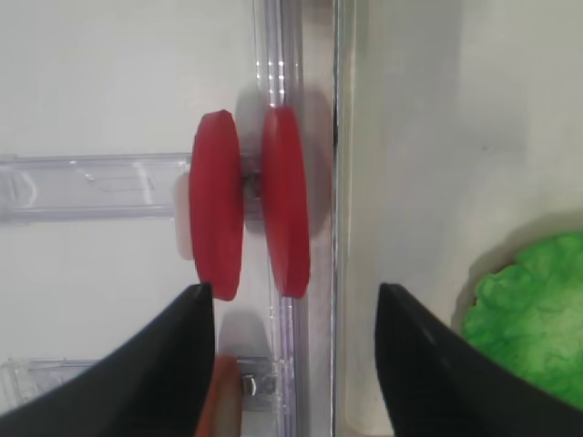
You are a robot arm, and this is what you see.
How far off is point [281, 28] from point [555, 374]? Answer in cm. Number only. 23.7
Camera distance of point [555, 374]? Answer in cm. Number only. 24.9
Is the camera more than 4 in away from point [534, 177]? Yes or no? yes
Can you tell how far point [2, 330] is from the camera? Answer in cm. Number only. 26.8
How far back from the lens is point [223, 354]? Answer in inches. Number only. 10.8
